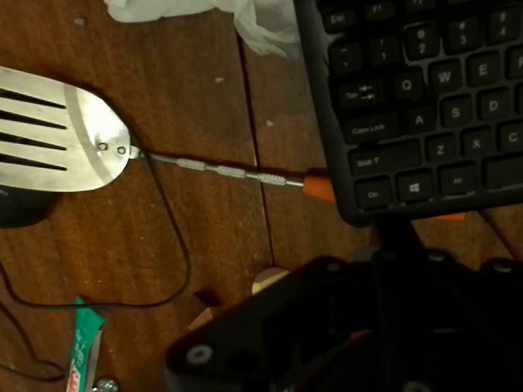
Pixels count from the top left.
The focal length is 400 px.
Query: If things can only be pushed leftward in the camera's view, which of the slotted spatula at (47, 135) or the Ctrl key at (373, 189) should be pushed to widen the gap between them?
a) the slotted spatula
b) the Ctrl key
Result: a
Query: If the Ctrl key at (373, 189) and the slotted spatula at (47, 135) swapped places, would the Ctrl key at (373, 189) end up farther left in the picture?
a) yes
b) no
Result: a
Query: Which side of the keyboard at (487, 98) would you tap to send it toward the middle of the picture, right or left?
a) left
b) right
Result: b
